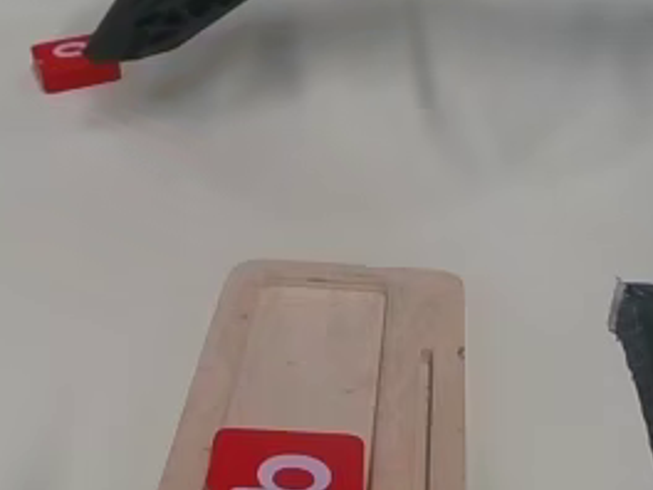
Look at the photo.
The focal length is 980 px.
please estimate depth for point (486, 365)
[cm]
22.2
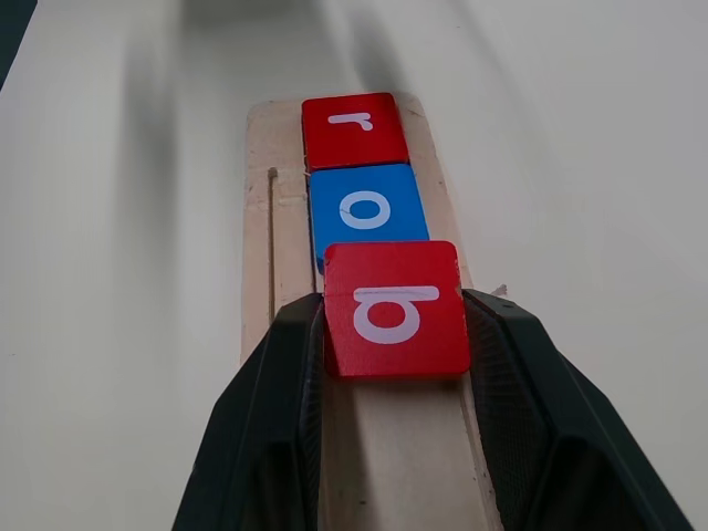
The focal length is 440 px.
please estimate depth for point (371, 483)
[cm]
8.9
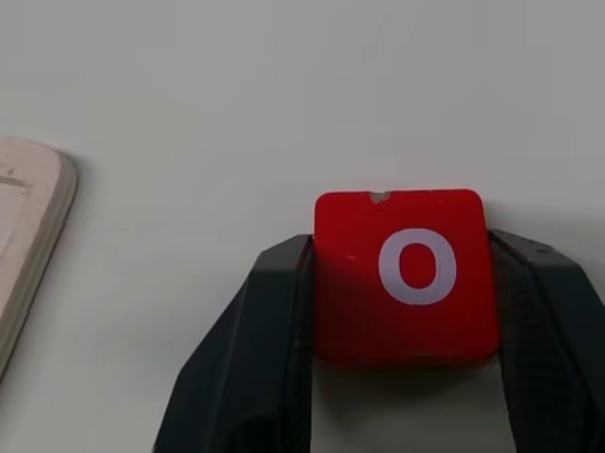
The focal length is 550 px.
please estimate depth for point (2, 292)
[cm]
10.7
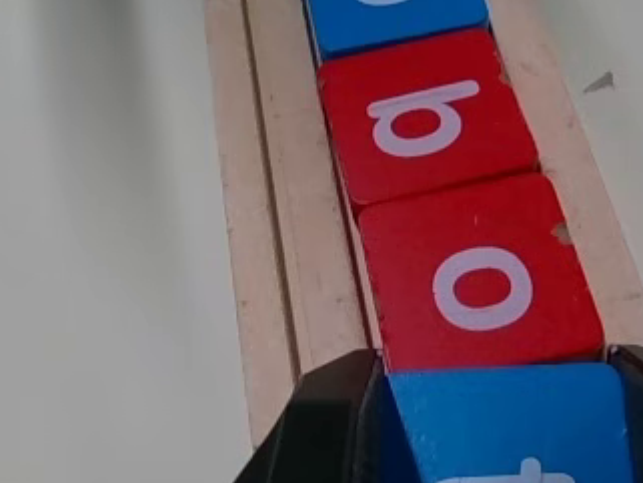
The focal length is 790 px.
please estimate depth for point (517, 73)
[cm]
13.6
